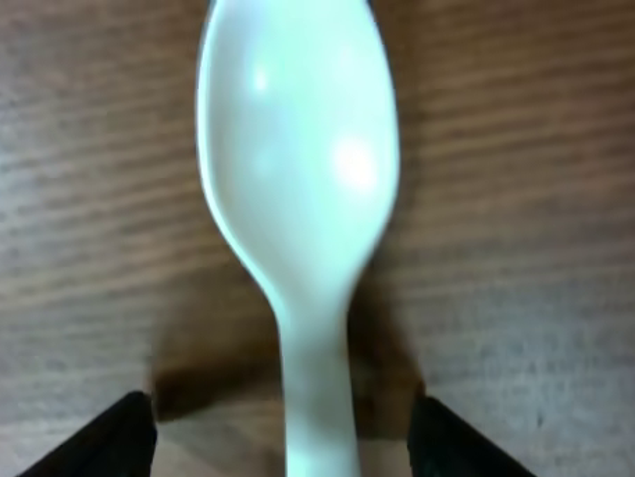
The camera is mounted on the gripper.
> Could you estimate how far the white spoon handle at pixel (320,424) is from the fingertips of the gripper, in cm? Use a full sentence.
Distance from the claw tips to the white spoon handle at pixel (320,424) is estimated at 1.1 cm.
